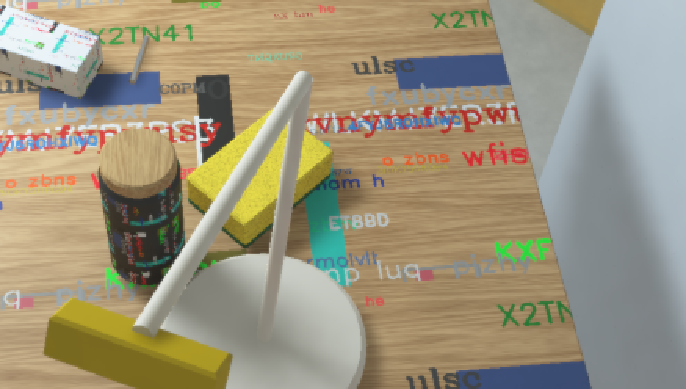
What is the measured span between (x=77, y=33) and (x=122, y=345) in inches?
22.96

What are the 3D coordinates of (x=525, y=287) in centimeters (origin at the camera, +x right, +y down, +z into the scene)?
(15.6, 8.0, 102.3)

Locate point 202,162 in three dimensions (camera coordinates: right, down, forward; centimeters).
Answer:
(-12.6, -2.9, 107.4)

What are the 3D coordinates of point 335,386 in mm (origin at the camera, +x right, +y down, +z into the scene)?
(-6, 151, 935)

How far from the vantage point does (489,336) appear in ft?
3.256

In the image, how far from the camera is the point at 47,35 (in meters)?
1.097

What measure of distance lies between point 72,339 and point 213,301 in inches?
15.19

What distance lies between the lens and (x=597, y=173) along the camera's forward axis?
139.9cm

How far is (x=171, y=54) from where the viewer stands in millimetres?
1145

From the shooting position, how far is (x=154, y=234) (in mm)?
929

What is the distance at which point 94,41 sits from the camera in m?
1.097

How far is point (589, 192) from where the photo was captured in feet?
4.685

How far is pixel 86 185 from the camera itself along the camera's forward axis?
1.049 metres

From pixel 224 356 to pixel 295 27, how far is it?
63.7 cm

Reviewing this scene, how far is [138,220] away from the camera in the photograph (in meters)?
0.909
